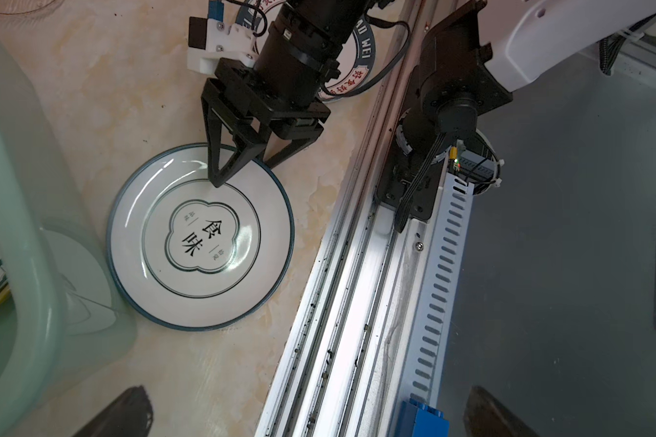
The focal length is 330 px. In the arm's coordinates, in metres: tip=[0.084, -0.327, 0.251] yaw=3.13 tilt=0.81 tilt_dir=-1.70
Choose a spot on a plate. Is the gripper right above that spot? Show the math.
Plate: pixel (200, 242)
Where the gripper would land: (270, 357)
Gap right in the image ≈ -0.075 m
Gap up in the image ≈ 0.104 m
Image right, in the arm's axes = (cos(yaw), sin(yaw)) = (cos(3.13), sin(3.13)) = (-1.000, 0.012)
Image up, in the arm's axes = (-sin(yaw), cos(yaw)) = (-0.012, -1.000)
Move = gap right × image right + gap up × image up = -0.075 × (-1.000, 0.012) + 0.104 × (-0.012, -1.000) = (0.074, -0.105) m
Goal = tip + move = (0.084, -0.327) + (0.074, -0.105) = (0.158, -0.432) m
Distance to move = √(0.074² + (-0.105)²) = 0.128 m
Lined up (within 0.02 m)? 0.128 ≥ 0.02, so no
